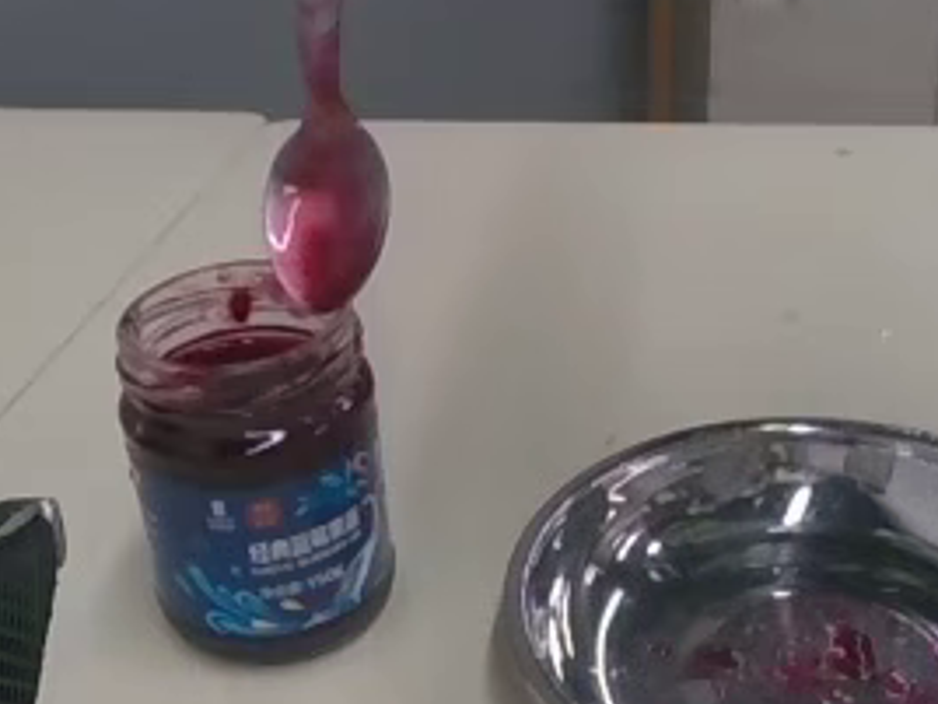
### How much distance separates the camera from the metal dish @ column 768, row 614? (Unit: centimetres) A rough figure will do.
Roughly 31 centimetres from the viewpoint.

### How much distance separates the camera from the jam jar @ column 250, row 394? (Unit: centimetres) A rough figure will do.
Roughly 28 centimetres from the viewpoint.

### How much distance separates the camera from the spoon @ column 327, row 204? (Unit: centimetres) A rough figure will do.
Roughly 25 centimetres from the viewpoint.

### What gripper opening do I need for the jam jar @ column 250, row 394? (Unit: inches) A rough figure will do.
That'd be about 2 inches.

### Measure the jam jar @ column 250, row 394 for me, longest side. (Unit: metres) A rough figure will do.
Best guess, 0.09 metres.

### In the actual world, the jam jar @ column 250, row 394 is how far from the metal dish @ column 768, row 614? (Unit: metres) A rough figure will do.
0.13 metres or so.

